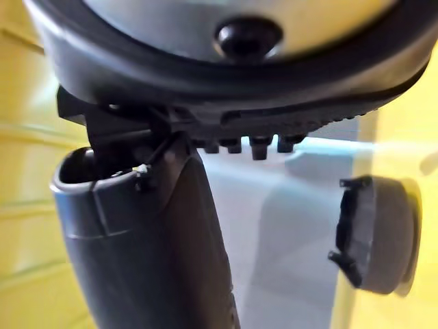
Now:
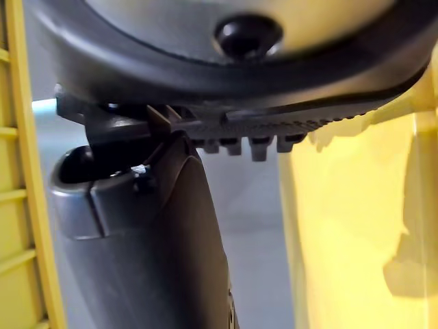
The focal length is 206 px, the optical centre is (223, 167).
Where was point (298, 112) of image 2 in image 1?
on the gripper
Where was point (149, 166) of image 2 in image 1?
on the gripper
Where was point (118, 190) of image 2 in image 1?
on the gripper
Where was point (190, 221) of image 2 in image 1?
on the gripper
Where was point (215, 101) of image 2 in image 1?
on the gripper
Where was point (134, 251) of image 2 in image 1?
moved
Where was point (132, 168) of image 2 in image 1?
on the gripper
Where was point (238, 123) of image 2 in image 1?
on the gripper
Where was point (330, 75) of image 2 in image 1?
on the gripper
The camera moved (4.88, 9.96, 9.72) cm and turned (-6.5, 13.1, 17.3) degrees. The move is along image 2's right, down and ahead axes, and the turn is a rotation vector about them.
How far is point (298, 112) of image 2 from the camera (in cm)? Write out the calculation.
Same point in image 1: it moves with the camera, so can't triangulate
Depth by eye ≈ 6.9 cm
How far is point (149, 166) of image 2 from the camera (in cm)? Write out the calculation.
Same point in image 1: it moves with the camera, so can't triangulate
Depth by eye ≈ 5.5 cm
